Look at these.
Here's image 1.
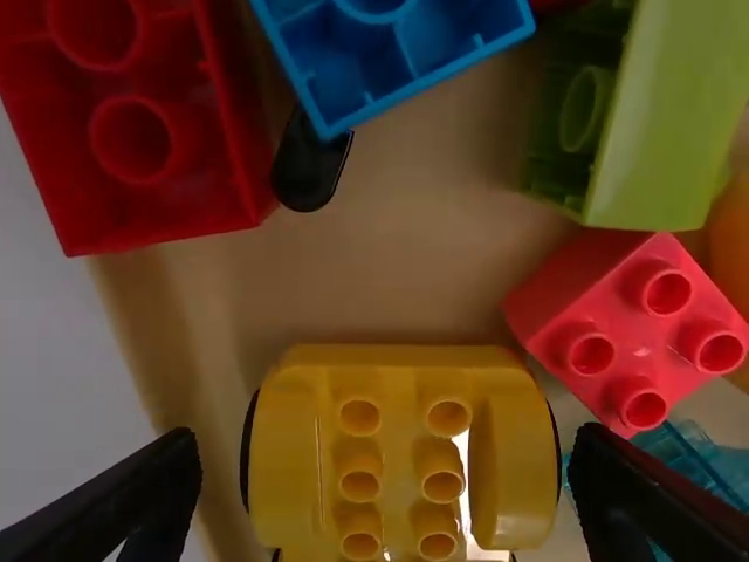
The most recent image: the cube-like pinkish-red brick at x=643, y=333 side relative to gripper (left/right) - right
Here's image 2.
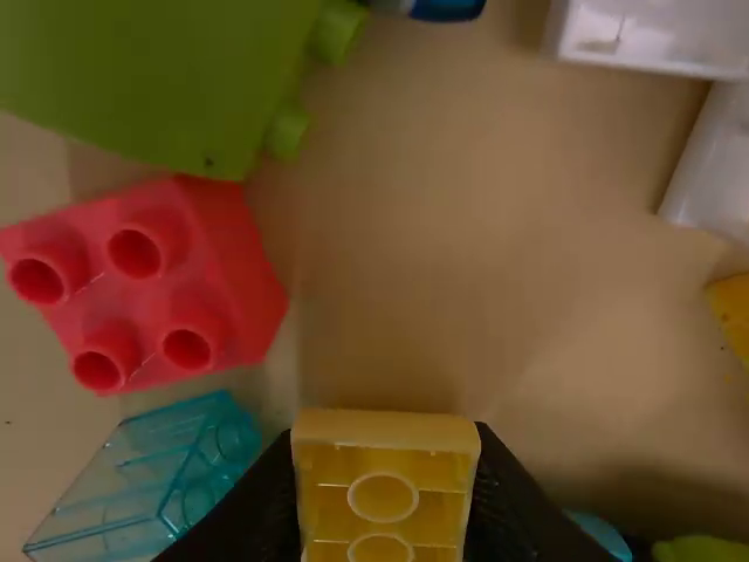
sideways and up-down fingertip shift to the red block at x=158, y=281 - left: 1.4 inches, then up: 1.7 inches
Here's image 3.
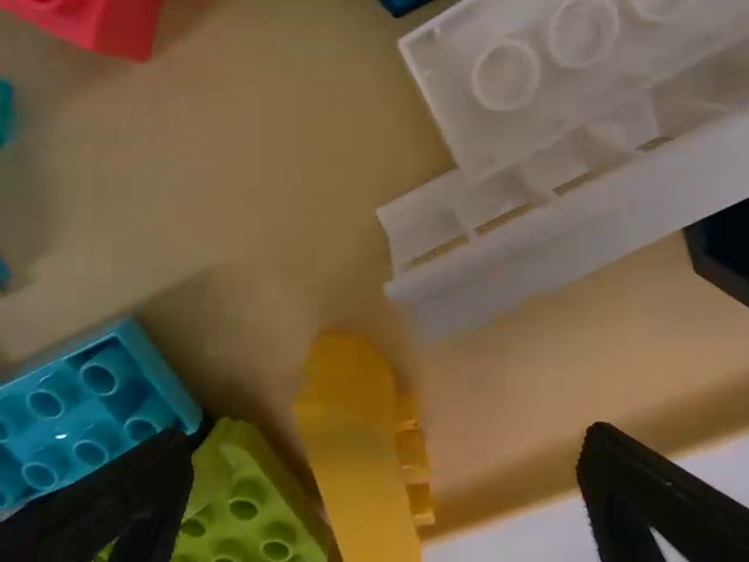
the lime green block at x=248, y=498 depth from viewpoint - 4.7 inches
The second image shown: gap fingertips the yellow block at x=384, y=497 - 0.4 inches
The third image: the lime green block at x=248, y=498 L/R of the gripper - left
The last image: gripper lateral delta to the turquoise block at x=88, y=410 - left: 3.0 inches
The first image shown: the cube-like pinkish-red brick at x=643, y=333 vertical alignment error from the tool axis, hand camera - up: 1.1 inches
